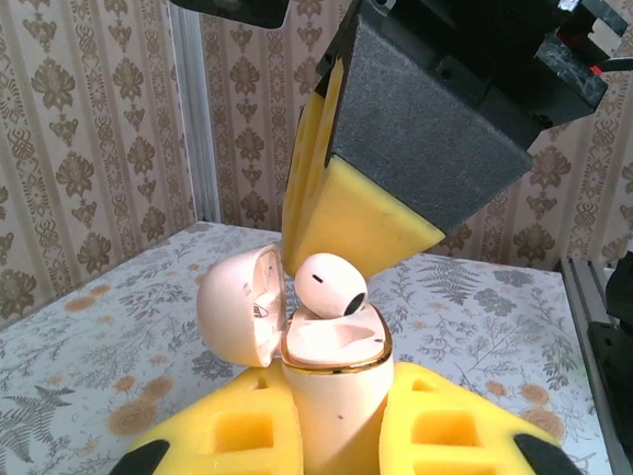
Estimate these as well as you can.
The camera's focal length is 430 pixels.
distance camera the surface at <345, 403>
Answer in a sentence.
From the lens, the surface at <345, 403> is about 2.9 inches away.

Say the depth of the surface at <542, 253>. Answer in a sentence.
The camera depth at the surface at <542, 253> is 29.1 inches.

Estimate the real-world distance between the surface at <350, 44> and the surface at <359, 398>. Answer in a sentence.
The surface at <359, 398> lies at a distance from the surface at <350, 44> of about 3.2 inches.

